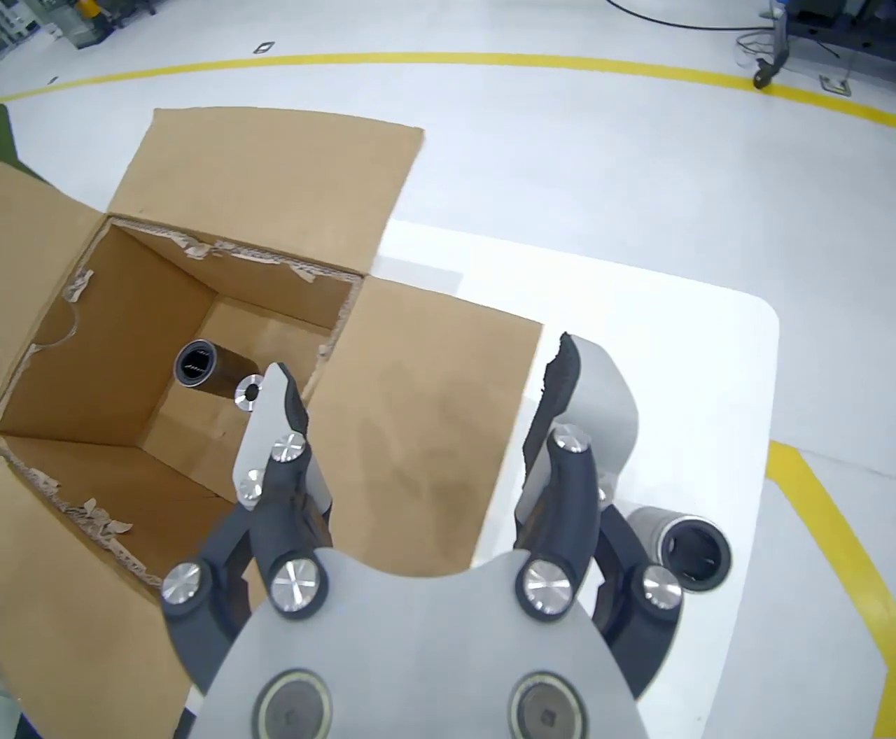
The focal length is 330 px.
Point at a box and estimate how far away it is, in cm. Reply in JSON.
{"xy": [241, 231], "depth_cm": 25.4}
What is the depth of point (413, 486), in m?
0.174
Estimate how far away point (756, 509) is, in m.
0.264
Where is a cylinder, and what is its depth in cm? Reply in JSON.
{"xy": [204, 365], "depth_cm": 35.1}
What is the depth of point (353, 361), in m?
0.205
